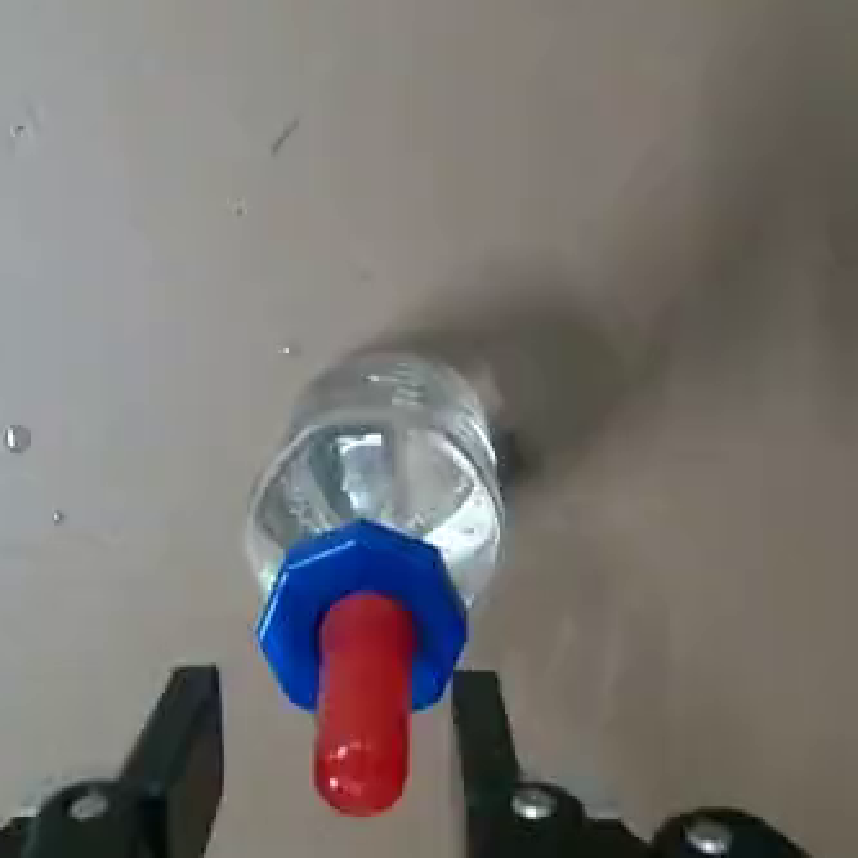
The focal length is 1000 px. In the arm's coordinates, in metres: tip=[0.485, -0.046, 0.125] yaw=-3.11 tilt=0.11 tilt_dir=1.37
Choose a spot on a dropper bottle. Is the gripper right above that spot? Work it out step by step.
Dropper bottle: at (369, 532)
Where the gripper would land: (340, 716)
Offset right in the image: about 0.004 m
Offset up in the image: about 0.021 m
Image right, in the arm's axes = (cos(yaw), sin(yaw)) = (cos(-3.11), sin(-3.11)) = (-1.000, -0.032)
Image up, in the arm's axes = (-sin(yaw), cos(yaw)) = (0.032, -1.000)
Move = offset right * image right + offset up * image up = 0.004 * (-1.000, -0.032) + 0.021 * (0.032, -1.000) = (-0.003, -0.021) m
New position = tip + move = (0.485, -0.046) + (-0.003, -0.021) = (0.482, -0.067) m
Length of the move = sqrt((-0.003)^2 + (-0.021)^2) = 0.021 m
Lined up (within 0.02 m)? 0.021 >= 0.02, so no
